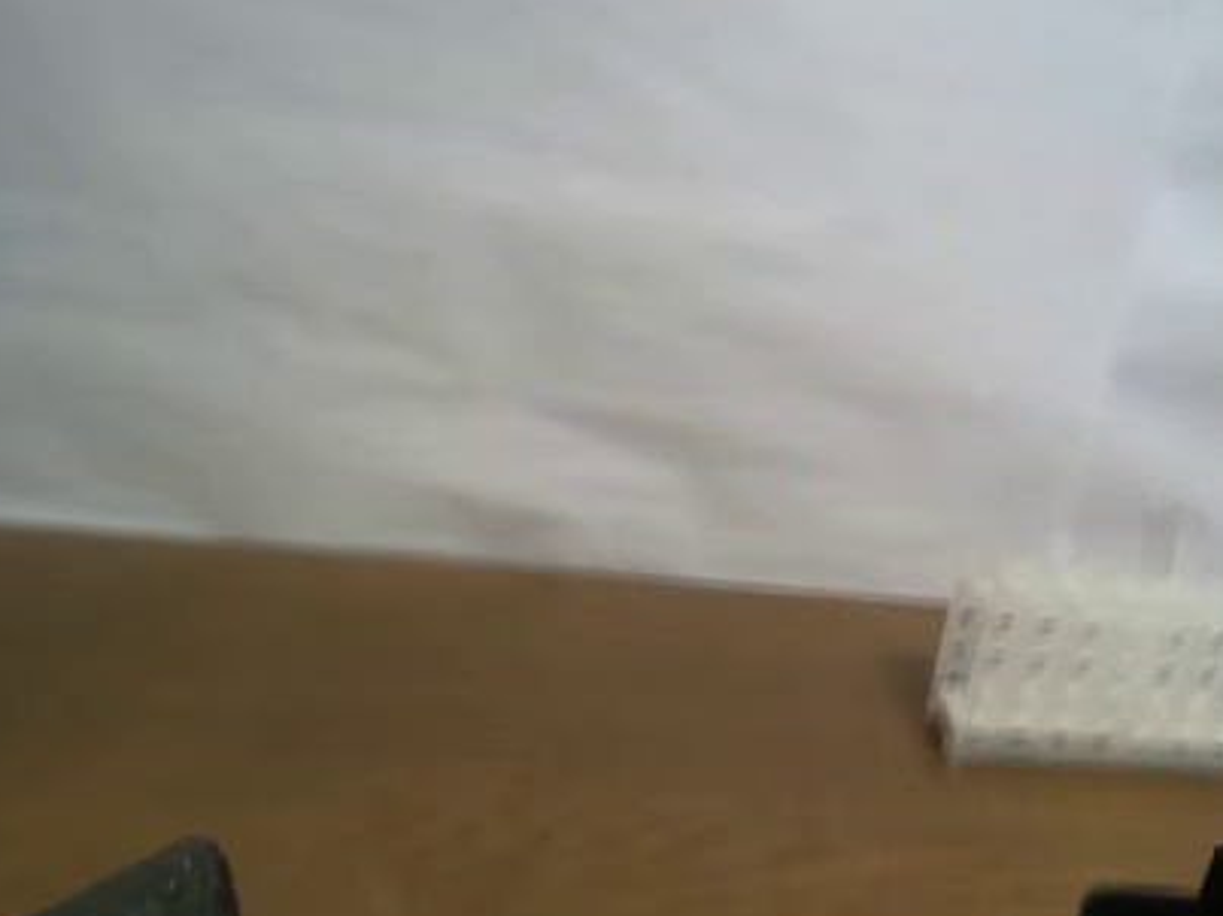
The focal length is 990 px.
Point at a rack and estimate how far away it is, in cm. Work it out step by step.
Position in the image: (1130, 674)
Edges: (1125, 762), (1135, 578)
Apparent span = √((1135 - 1125)² + (762 - 578)²) = 184 px
True span ≈ 9.5 cm
Distance = focal length × true span / apparent span = 990 × 9.5 / 184 = 51.1 cm
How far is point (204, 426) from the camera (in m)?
0.616
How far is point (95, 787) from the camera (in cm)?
40.7
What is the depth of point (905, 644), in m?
0.608
